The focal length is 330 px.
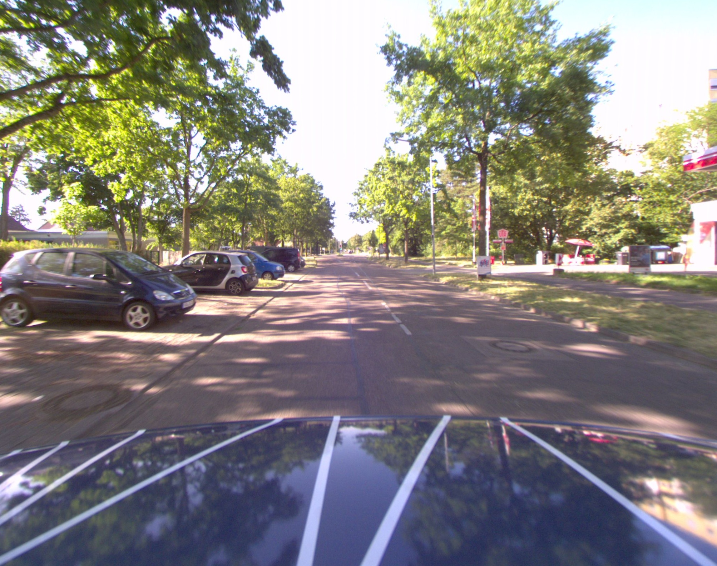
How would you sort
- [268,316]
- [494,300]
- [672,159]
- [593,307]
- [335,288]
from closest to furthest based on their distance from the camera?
[268,316]
[593,307]
[494,300]
[335,288]
[672,159]

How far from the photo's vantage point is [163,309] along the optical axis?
20.6 ft

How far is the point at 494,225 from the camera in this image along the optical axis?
1306 inches

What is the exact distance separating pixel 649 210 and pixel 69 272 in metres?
37.0

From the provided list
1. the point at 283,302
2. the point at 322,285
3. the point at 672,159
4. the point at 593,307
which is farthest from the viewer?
the point at 672,159

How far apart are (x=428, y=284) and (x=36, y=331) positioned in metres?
13.8

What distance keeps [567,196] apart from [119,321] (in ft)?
130

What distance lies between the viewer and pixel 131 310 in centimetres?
619

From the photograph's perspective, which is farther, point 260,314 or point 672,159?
point 672,159

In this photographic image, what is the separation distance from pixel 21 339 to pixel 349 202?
45040 millimetres

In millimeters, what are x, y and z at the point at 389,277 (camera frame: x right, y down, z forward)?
(1688, -400, 19101)

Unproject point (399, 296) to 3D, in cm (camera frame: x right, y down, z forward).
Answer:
(135, 43, 1132)

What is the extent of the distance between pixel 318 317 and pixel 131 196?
87.9ft

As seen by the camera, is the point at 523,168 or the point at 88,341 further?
the point at 523,168

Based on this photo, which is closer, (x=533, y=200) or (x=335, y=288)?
(x=335, y=288)

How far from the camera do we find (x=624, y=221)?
27864 millimetres

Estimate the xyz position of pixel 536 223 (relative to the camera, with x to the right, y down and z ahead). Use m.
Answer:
(16.74, -5.84, 31.77)

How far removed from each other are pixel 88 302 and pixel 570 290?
47.6 ft

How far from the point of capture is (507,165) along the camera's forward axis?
1724 cm

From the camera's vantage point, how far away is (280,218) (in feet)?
112

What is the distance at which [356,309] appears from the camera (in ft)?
29.2

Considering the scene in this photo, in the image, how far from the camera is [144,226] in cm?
2795

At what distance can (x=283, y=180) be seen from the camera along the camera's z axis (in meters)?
35.3
